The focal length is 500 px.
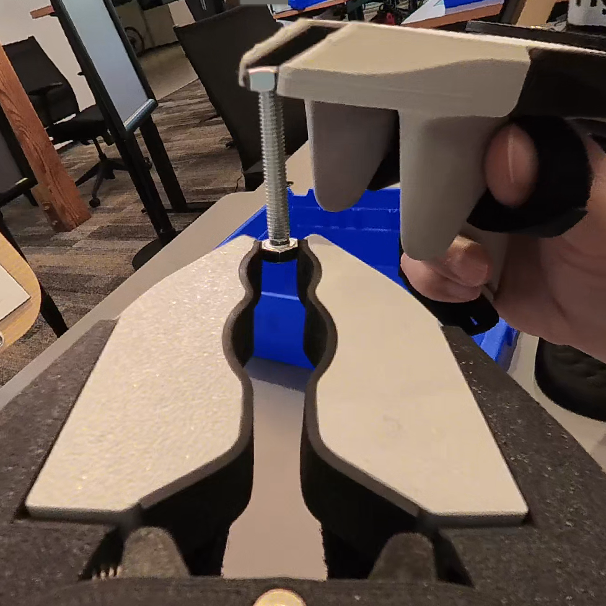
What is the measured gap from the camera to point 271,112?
11.1 cm

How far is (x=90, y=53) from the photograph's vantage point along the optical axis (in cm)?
86.0

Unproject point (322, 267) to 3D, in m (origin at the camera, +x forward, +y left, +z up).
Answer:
(0.112, -0.004, 0.009)

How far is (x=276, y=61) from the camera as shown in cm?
11.3

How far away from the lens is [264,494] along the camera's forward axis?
1.313 feet

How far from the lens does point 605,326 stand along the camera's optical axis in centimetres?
21.4

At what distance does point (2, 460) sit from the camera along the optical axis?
0.226ft

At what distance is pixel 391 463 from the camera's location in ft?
0.24

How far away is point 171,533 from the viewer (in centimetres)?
6.9

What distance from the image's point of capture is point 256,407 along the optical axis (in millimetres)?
477
